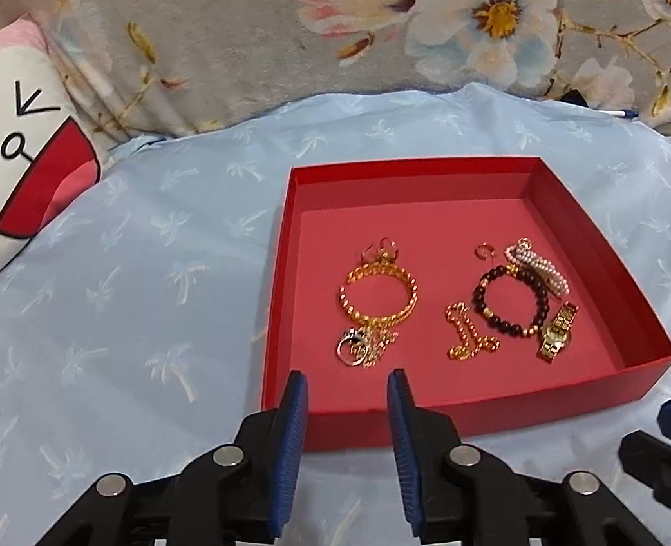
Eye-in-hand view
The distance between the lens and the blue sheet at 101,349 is 27.3 cm.
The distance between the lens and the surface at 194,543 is 5.1 cm.
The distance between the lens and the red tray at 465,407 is 17.5 cm.
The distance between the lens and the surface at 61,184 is 41.4 cm.
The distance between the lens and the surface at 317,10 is 42.1 cm.
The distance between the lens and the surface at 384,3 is 41.4 cm.
